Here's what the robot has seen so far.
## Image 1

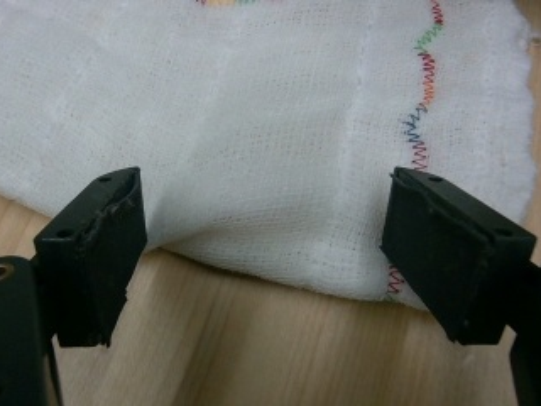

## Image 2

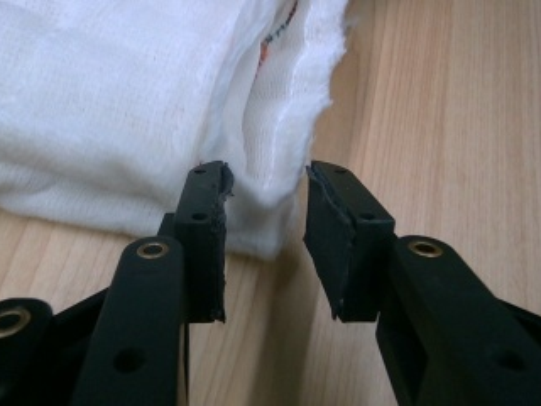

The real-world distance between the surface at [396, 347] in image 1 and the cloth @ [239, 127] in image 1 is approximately 7.7 centimetres.
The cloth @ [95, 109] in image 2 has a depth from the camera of 10.7 centimetres.
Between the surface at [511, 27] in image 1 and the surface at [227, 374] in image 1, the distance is 14.3 centimetres.
